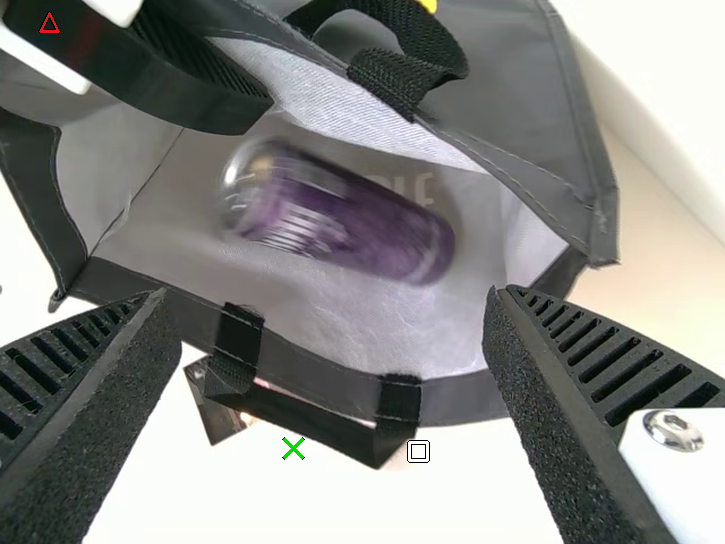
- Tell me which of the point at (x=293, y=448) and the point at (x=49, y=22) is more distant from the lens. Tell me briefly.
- I'd go with the point at (x=293, y=448).
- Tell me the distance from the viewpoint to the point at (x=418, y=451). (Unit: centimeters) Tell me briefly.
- 32.9 cm from the camera.
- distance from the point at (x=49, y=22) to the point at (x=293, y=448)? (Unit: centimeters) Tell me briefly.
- Somewhere around 29.9 cm.
